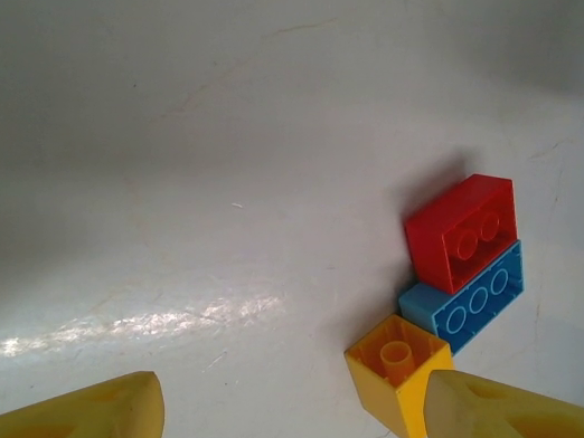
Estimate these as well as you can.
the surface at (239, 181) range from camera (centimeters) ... 14.5
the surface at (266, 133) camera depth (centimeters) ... 14.6
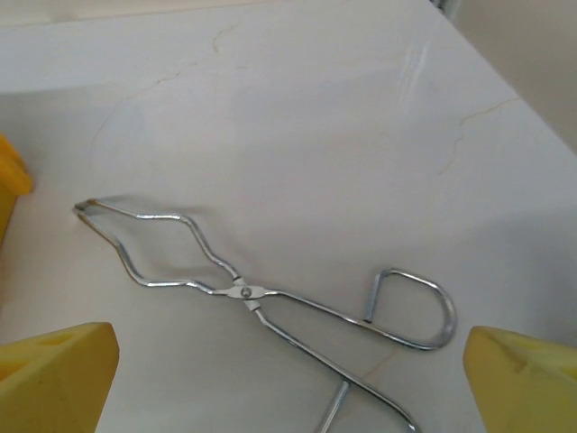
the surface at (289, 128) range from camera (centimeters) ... 26.9
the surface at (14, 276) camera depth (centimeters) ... 19.6
